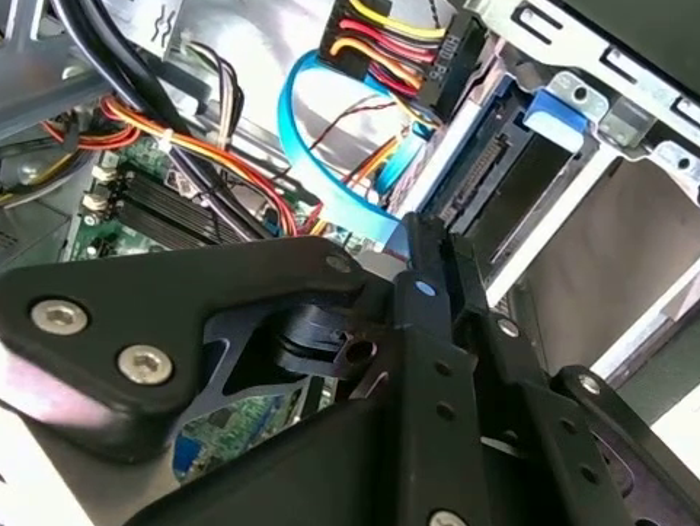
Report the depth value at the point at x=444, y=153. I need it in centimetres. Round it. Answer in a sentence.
Its depth is about 18 cm.
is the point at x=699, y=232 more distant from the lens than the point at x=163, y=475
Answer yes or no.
Yes
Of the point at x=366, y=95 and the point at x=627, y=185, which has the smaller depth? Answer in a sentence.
The point at x=627, y=185 is nearer the lens.
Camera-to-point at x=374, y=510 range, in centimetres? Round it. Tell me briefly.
Around 7 cm.
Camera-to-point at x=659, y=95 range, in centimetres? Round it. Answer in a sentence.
The camera is 14 cm from the point at x=659, y=95.
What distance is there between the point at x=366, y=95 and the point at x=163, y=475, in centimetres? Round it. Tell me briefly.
Best guess: 27 cm.
